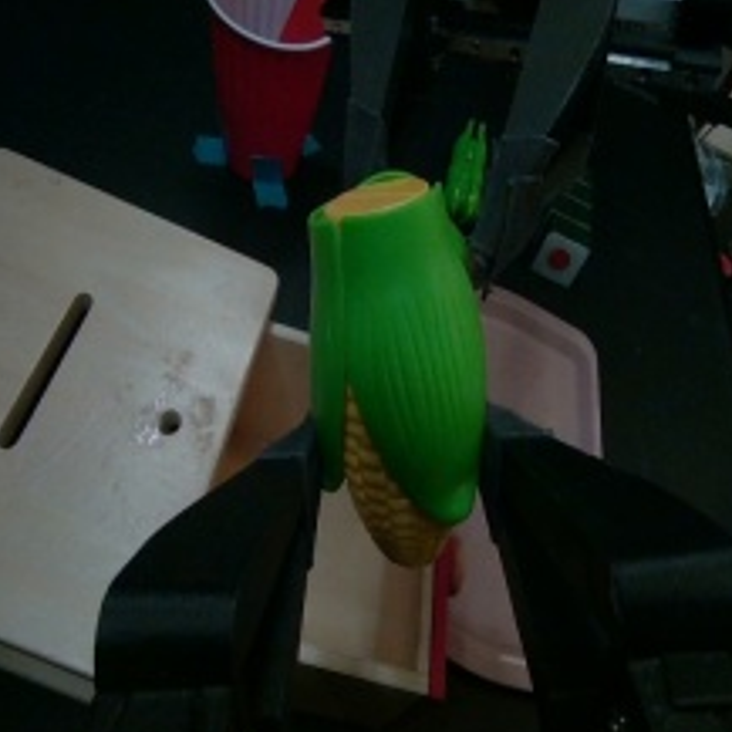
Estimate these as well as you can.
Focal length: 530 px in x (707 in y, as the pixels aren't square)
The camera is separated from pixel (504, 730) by 275 millimeters.
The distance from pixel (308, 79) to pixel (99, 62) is 190 millimeters.
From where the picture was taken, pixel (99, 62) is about 427 millimeters away.
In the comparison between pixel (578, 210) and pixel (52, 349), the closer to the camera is pixel (52, 349).
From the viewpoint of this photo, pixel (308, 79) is 369 millimeters away.
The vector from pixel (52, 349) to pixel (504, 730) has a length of 258 millimeters.
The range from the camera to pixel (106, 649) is 71 millimeters.
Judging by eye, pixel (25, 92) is 394 millimeters from the camera.
